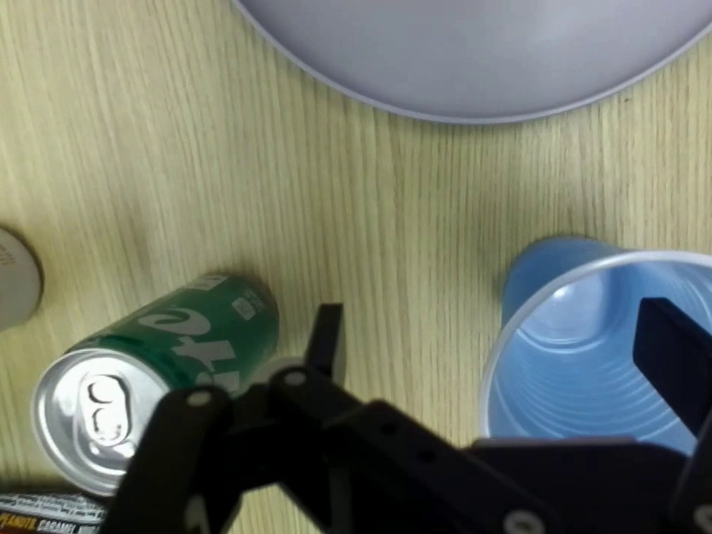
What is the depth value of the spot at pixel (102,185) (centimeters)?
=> I'd estimate 28.3cm.
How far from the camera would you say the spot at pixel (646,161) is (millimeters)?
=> 238mm, roughly.
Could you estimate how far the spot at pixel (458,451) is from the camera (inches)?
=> Close to 3.4in.
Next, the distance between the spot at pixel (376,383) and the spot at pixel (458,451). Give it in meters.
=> About 0.200m, straight-line.
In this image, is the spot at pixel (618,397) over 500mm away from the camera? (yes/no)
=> No
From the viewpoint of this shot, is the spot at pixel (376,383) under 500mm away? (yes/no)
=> Yes
